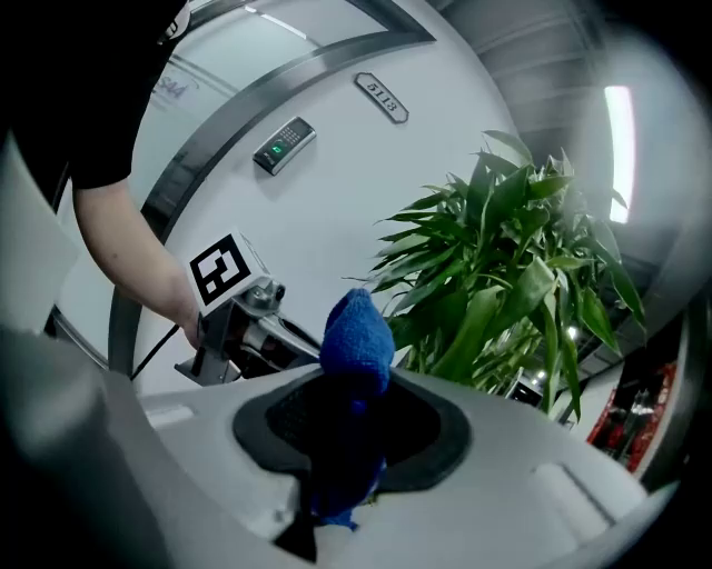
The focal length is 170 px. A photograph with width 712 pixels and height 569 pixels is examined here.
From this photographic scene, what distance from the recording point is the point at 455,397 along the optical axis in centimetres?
6.2

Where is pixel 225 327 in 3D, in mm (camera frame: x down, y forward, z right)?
(38, 122, -115)

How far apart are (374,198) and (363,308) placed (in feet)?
1.79

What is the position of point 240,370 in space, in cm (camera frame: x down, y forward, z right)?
(9.3, 14.6, -12.3)

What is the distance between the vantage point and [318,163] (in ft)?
1.47

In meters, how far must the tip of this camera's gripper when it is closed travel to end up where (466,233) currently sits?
0.37

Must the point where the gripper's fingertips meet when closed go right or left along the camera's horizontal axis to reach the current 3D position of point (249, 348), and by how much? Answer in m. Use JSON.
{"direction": "left", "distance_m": 0.094}

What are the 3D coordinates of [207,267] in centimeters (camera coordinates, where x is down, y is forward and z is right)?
(-1.5, 12.4, -13.7)

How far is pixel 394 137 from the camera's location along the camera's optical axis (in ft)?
1.66

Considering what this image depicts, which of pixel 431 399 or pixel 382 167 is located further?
pixel 382 167

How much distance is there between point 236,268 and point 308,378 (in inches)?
4.43

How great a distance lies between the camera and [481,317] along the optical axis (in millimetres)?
170

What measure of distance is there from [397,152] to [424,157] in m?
0.14

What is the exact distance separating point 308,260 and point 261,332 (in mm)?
400

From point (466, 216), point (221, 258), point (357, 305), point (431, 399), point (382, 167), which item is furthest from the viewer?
point (382, 167)

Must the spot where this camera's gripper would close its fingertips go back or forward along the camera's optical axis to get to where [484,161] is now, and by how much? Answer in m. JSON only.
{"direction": "forward", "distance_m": 0.104}

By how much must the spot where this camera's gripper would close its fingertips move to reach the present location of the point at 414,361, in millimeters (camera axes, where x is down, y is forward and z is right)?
(148, 290, 155)

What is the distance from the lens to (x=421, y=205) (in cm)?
43.1

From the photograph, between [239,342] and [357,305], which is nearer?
[357,305]

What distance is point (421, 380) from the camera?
80 mm

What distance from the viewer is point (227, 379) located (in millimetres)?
132

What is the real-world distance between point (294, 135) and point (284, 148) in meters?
0.05

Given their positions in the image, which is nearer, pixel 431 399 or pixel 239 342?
pixel 431 399

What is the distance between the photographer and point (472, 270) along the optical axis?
30.6 cm

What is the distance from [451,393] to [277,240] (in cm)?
52.0

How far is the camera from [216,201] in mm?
368

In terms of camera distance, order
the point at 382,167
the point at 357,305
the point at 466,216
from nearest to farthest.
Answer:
1. the point at 357,305
2. the point at 466,216
3. the point at 382,167
